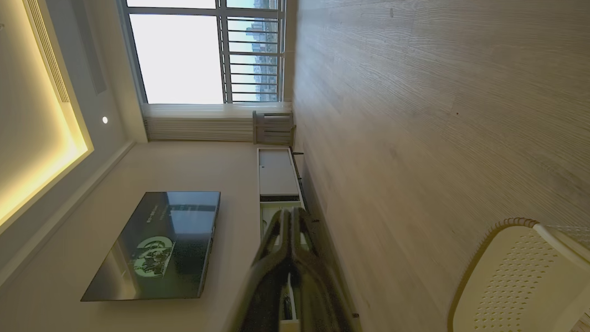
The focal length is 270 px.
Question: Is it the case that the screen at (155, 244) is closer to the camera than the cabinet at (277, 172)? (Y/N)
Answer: Y

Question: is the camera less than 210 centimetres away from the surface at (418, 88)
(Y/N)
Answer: Y

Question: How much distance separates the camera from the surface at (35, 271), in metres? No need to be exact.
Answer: 1.93 metres

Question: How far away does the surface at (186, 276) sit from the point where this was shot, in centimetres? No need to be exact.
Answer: 181 centimetres

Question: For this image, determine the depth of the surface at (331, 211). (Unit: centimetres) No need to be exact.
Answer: 192 centimetres

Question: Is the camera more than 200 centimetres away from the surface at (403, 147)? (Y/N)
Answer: N

